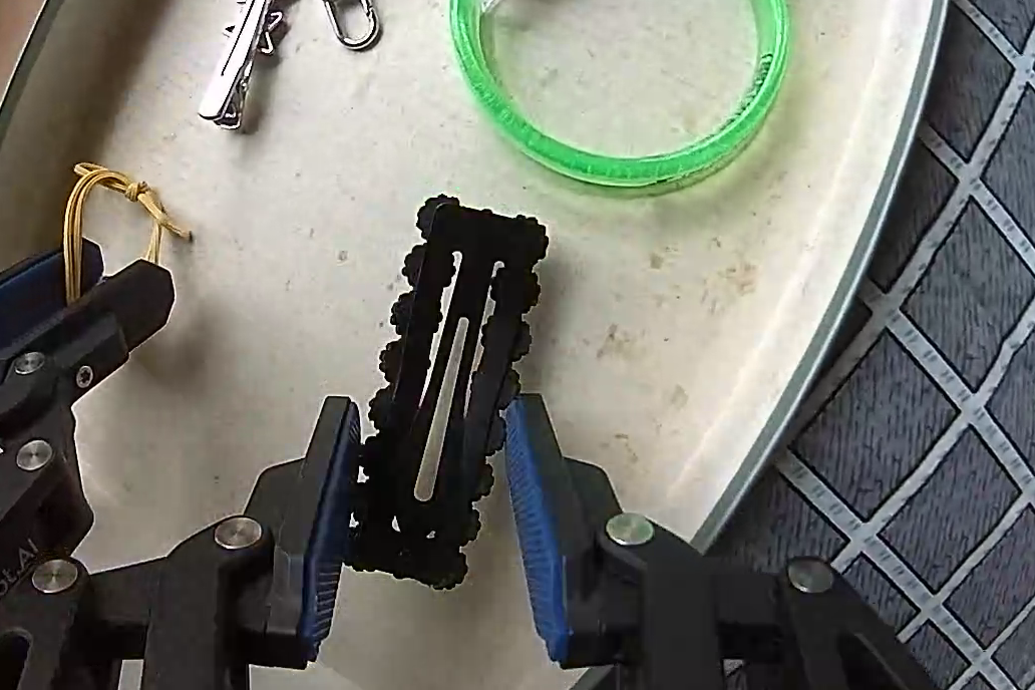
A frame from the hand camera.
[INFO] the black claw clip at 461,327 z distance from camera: 12.6 cm
